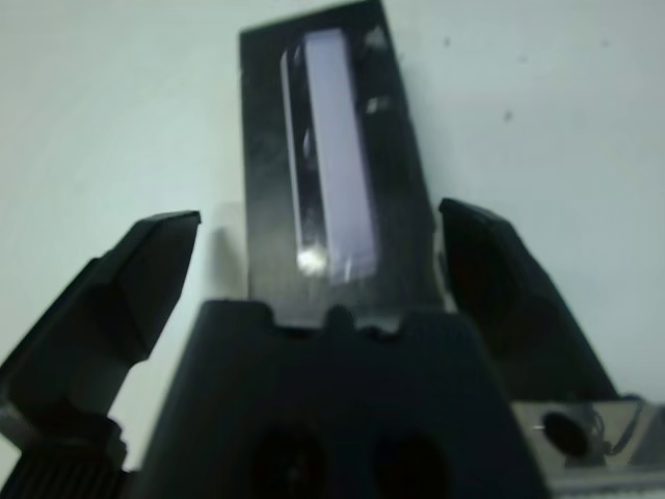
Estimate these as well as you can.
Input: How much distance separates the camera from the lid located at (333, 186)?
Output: It's 10.4 cm away.
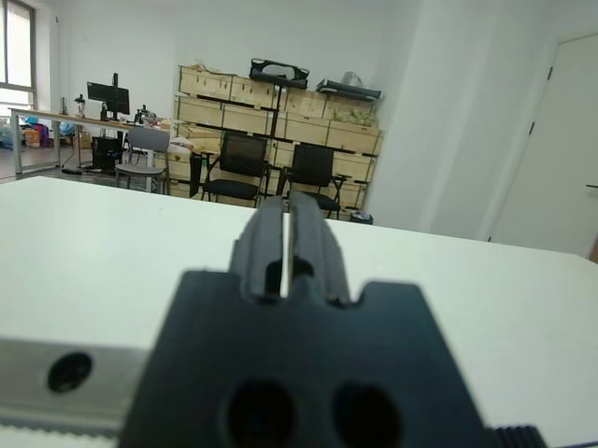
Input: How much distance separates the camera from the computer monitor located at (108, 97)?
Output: It's 298.8 cm away.
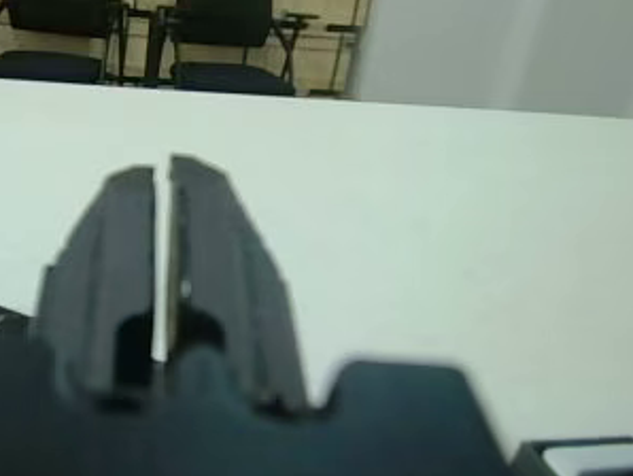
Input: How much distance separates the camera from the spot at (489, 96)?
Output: It's 283.5 cm away.
